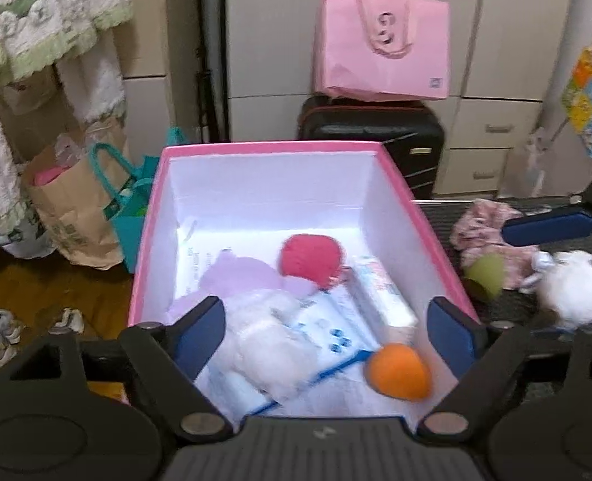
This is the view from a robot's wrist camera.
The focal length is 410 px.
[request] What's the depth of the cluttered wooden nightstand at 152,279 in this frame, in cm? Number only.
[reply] Not in frame.
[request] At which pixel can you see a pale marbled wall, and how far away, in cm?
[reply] Not in view.
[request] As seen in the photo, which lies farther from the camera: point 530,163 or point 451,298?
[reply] point 530,163
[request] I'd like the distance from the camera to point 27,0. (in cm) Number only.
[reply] 55
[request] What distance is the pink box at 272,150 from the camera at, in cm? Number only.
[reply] 38
